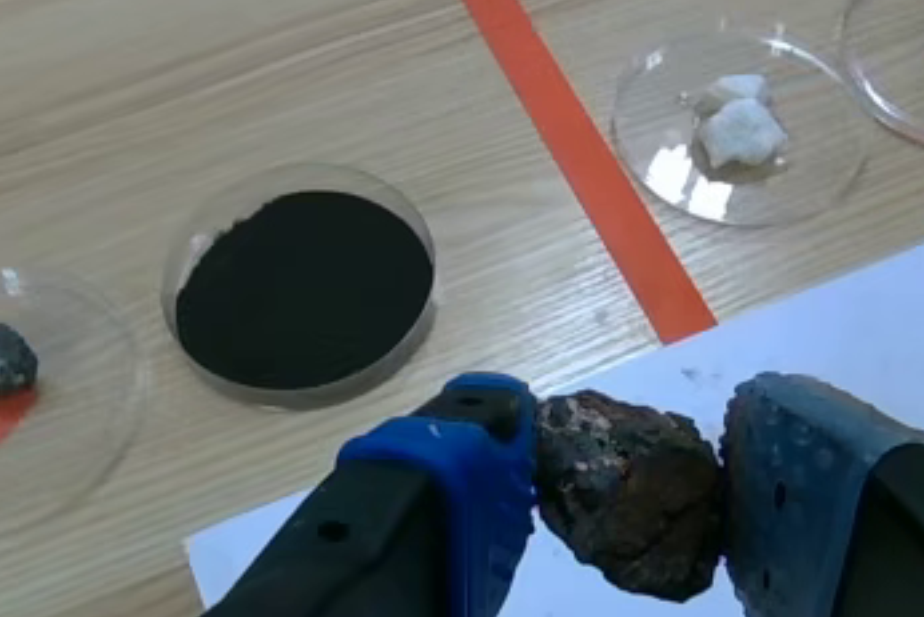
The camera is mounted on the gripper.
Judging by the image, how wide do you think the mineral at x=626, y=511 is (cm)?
Roughly 2.5 cm.
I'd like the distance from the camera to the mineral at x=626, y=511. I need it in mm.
I'd estimate 142 mm.
